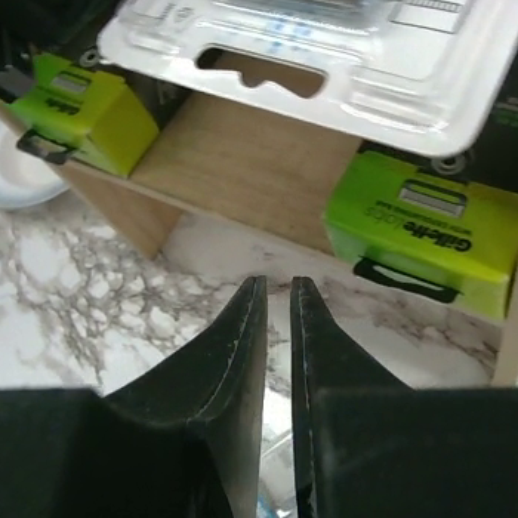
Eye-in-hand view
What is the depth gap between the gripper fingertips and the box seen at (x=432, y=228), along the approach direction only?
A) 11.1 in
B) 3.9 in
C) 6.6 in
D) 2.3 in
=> B
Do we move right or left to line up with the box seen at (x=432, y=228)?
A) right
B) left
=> A
